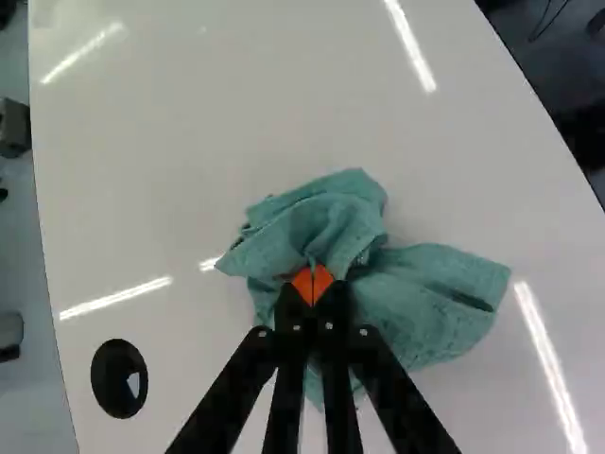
Query: What's the distance from my viewpoint to the dark round cap near (119, 379), in cm? Format: JSON
Result: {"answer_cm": 24.6}
Query: Which is further off, the point at (275, 134) or the green towel near (326, 222)? Format: JSON
Result: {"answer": "point at (275, 134)"}
Query: Need depth of the point at (377, 324) from the camera. (in cm) Format: JSON
Result: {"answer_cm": 15.0}
Query: I'd like to know the distance between the dark round cap near (119, 379) and the green towel near (326, 222). (in cm) Format: JSON
Result: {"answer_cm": 29.3}
Query: Tell me the distance from the viewpoint to the point at (553, 208). (in cm) Format: JSON
Result: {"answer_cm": 18.1}
Query: The point at (93, 80) or the point at (201, 389), farther from camera? Format: JSON
Result: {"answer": "point at (93, 80)"}
Query: What's the depth of the point at (446, 196) in this frame, in cm? Format: JSON
Result: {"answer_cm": 19.8}
